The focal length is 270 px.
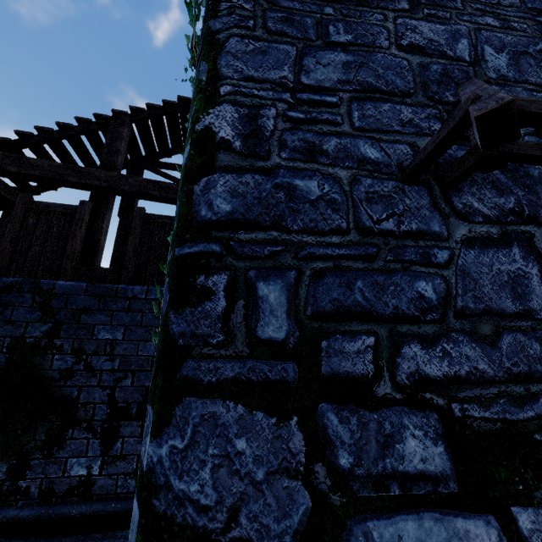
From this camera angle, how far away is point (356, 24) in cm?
279

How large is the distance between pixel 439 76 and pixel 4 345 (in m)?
5.67

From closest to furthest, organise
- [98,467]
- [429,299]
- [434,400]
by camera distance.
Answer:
[434,400], [429,299], [98,467]

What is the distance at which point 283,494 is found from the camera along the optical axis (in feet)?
4.97

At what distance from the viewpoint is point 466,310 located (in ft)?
6.47

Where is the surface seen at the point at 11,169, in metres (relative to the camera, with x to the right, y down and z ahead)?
(-4.85, -1.89, 5.06)

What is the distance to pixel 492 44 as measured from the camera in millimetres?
2945

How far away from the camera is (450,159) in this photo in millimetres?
2385

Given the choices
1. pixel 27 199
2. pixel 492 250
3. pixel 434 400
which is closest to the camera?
pixel 434 400

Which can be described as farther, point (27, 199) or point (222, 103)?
point (27, 199)

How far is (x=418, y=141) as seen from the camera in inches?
94.7

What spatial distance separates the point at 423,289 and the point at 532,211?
133cm

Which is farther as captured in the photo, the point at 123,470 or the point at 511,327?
the point at 123,470

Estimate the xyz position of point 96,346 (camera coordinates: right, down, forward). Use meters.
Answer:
(-2.23, 0.97, 3.46)

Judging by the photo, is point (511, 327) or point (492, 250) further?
point (492, 250)

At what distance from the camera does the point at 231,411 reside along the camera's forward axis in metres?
1.61

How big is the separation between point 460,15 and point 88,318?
18.7 ft

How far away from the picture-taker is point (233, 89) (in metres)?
2.34

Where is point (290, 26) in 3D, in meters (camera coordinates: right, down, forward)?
(0.20, -2.40, 2.66)

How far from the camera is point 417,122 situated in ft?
8.12

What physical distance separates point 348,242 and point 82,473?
3.83 metres

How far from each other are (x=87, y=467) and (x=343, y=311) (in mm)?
3472

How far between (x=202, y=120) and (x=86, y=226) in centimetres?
426
